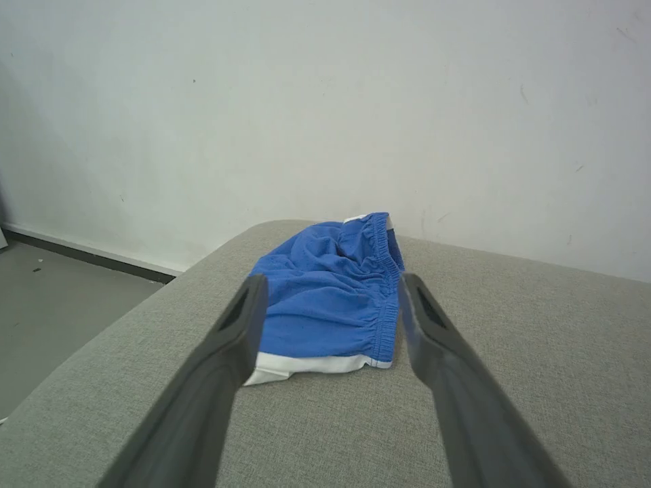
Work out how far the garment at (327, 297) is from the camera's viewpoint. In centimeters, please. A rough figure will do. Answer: ~31 cm
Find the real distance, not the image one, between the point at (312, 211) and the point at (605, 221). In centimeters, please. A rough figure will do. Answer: ~56 cm
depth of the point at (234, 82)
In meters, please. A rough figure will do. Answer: ~0.68 m
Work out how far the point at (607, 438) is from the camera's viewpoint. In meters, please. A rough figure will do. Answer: ~0.22 m
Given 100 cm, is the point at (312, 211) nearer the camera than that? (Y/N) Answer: Y
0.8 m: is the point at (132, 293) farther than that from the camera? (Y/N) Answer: Y
